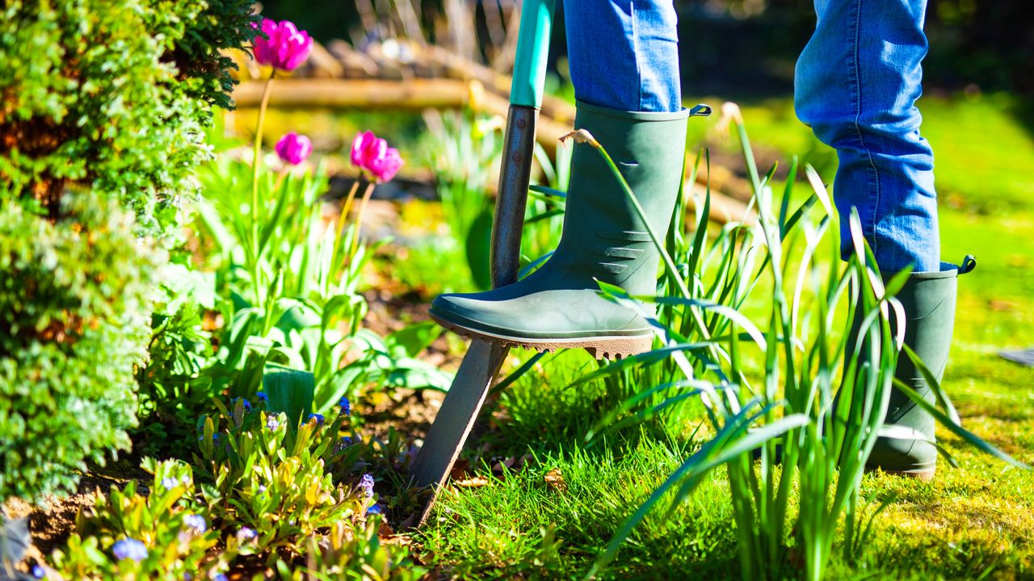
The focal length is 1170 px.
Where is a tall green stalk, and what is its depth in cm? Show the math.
Position in the image: (254, 190)
Endpoints: (254, 304), (273, 70)
Apparent size = √((273 − 254)² + (304 − 70)²) = 235 px
True size ≈ 37.1 cm
Depth = focal length × true size ÷ apparent size = 1170 × 37.1 ÷ 235 = 184.7 cm
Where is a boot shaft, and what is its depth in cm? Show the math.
Position in the image: (609, 205)
Endpoints: (594, 286), (645, 114)
Apparent size = √((645 − 594)² + (286 − 114)²) = 179 px
True size ≈ 23.1 cm
Depth = focal length × true size ÷ apparent size = 1170 × 23.1 ÷ 179 = 151.0 cm
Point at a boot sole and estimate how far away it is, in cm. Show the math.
Position in the image: (550, 345)
Endpoints: (432, 319), (649, 349)
Apparent size = √((649 − 432)² + (349 − 319)²) = 219 px
True size ≈ 28.4 cm
Depth = focal length × true size ÷ apparent size = 1170 × 28.4 ÷ 219 = 151.7 cm
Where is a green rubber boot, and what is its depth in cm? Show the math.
Position in the image: (590, 246)
Endpoints: (523, 345), (678, 112)
Apparent size = √((678 − 523)² + (345 − 112)²) = 280 px
True size ≈ 36.1 cm
Depth = focal length × true size ÷ apparent size = 1170 × 36.1 ÷ 280 = 150.8 cm
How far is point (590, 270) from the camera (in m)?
1.527
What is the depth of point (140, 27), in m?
1.273
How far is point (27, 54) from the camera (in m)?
1.183
